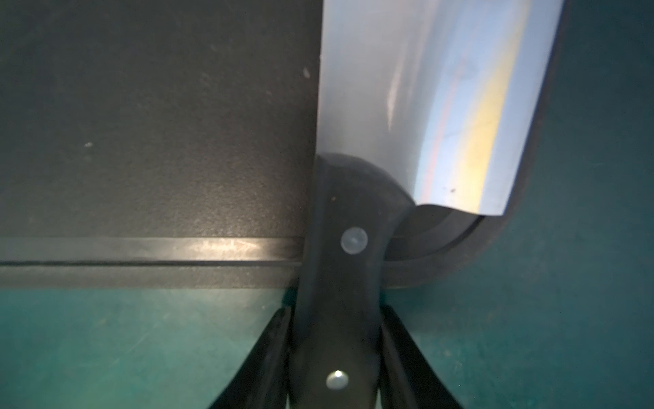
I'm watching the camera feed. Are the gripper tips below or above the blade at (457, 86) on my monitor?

below

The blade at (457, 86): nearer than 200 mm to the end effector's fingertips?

yes

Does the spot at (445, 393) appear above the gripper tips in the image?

no

